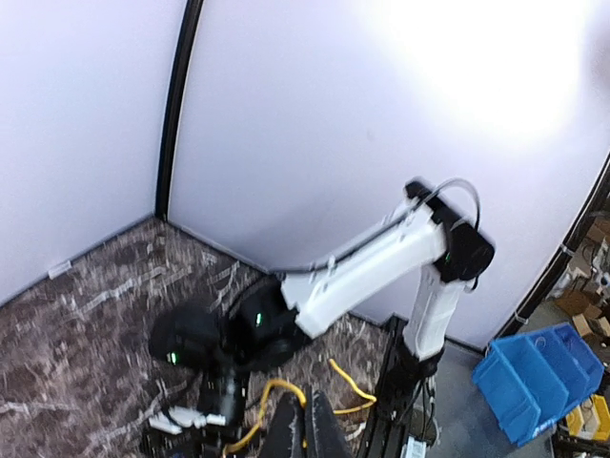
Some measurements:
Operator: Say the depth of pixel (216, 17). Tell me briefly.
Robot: 0.659 m.
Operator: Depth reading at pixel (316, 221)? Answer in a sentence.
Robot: Its depth is about 0.776 m.
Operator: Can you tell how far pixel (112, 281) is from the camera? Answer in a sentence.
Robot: The depth is 0.627 m.
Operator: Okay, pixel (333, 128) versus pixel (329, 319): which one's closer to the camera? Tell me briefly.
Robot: Looks like pixel (329, 319).
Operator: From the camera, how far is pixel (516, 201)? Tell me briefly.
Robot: 0.581 m or so.
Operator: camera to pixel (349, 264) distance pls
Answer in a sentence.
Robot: I'd estimate 0.333 m.
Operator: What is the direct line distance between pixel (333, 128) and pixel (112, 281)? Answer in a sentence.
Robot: I'd say 0.581 m.
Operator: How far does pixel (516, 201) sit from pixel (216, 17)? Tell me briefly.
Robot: Around 0.799 m, point to point.
